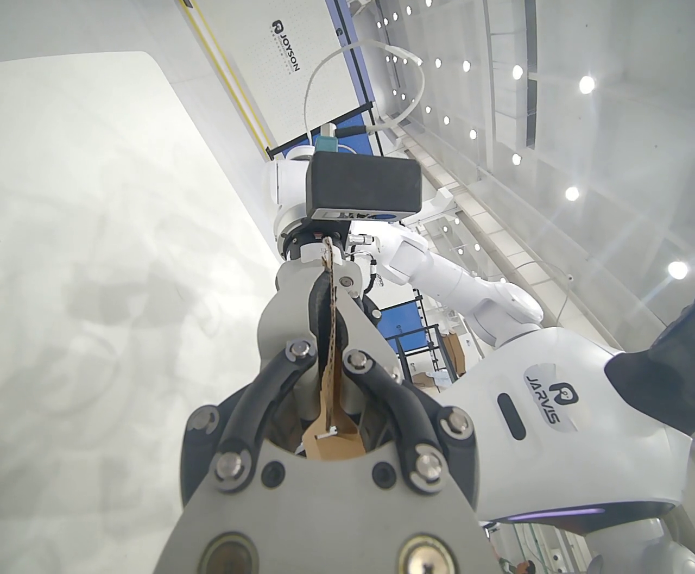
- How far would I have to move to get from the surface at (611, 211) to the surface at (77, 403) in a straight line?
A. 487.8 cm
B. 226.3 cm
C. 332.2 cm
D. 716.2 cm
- A. 487.8 cm
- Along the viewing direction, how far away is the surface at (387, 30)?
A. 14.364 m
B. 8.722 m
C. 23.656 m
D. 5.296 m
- D. 5.296 m
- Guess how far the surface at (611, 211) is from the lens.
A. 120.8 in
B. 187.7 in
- A. 120.8 in
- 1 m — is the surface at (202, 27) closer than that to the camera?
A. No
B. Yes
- A. No
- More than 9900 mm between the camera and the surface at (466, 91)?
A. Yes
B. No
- B. No
